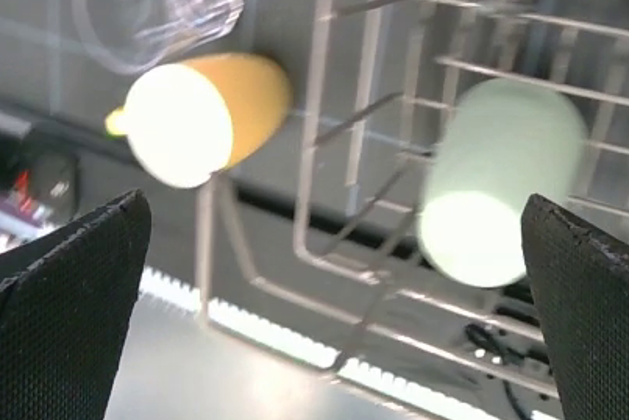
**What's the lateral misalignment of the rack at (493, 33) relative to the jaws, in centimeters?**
right: 9.9cm

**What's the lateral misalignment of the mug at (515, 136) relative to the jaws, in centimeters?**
right: 8.4cm

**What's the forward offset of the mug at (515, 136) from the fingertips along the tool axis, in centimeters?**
about 10.4cm

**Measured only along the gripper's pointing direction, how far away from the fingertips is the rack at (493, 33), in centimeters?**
about 22.2cm

